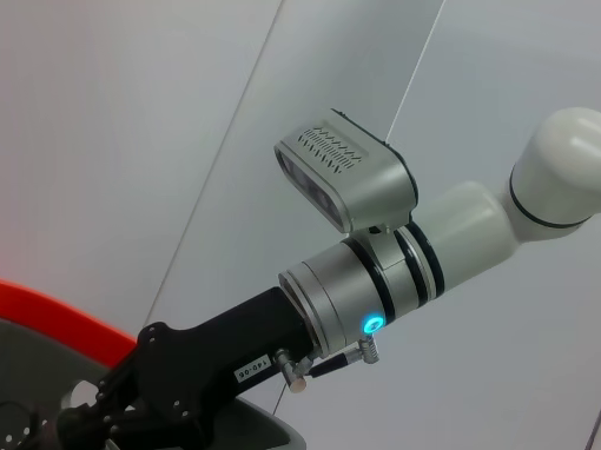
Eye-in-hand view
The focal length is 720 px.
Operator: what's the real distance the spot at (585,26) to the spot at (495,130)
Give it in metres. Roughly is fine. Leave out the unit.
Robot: 0.17
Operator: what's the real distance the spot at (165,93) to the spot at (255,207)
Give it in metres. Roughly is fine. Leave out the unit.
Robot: 0.21
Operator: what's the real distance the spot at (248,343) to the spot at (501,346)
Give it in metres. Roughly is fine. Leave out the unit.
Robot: 0.56
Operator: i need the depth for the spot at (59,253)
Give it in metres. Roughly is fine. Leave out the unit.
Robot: 0.56
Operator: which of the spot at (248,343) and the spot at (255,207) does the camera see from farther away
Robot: spot at (255,207)
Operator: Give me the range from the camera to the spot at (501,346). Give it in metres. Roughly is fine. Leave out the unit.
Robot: 0.90
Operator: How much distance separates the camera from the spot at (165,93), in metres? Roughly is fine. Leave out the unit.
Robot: 0.60
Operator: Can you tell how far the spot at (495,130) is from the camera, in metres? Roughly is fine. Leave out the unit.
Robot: 0.93
